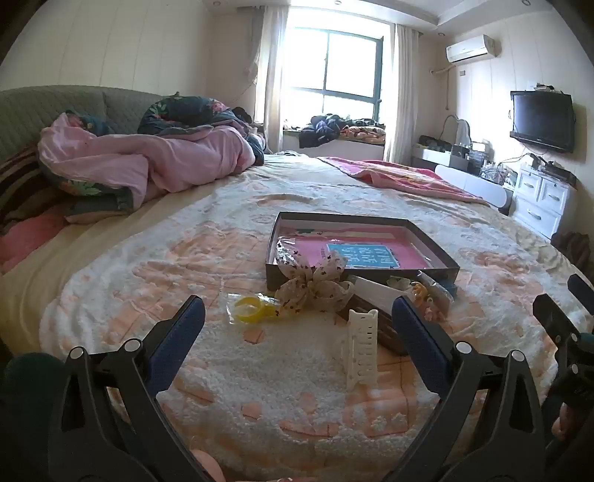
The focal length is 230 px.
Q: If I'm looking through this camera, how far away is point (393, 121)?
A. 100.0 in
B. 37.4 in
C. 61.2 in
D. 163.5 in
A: A.
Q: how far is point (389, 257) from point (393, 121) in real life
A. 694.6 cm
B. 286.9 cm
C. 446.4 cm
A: B.
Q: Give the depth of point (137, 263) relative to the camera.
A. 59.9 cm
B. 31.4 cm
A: B.
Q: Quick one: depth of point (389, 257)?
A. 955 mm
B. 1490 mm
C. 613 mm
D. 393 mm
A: D.
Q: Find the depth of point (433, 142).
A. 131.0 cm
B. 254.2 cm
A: B.
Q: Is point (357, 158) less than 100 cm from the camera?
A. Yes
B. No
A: B.
